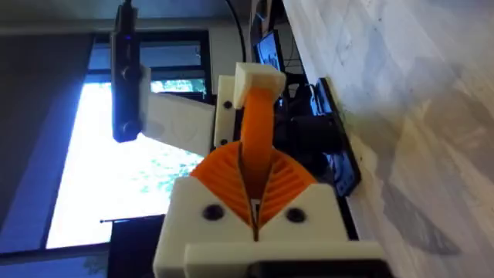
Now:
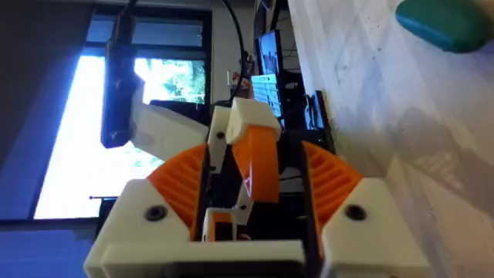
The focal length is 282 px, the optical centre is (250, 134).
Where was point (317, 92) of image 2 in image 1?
[321, 79]
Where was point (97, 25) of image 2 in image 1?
[98, 54]
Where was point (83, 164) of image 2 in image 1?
[92, 190]
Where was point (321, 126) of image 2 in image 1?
[329, 111]
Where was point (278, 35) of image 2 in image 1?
[276, 35]
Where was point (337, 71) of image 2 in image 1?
[339, 53]
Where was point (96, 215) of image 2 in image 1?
[108, 239]
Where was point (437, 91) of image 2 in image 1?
[442, 40]
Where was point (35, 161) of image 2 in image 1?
[45, 190]
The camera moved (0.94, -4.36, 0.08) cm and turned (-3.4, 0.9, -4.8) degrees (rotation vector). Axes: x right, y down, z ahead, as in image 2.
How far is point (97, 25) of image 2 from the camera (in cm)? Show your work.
In image 1: (98, 54)
Lens distortion: small
Without the rotation = (98, 54) rotated by (3.4, -0.9, 4.8) degrees = (97, 22)
Disparity in y = 22 - 25 = -3 px, too small to triangulate
Depth: about 299.5 cm
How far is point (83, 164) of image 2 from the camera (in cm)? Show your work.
In image 1: (92, 190)
Lens distortion: small
Without the rotation = (92, 190) rotated by (3.4, -0.9, 4.8) degrees = (84, 160)
Disparity in y = 160 - 164 = -4 px, too small to triangulate
Depth: about 251.3 cm
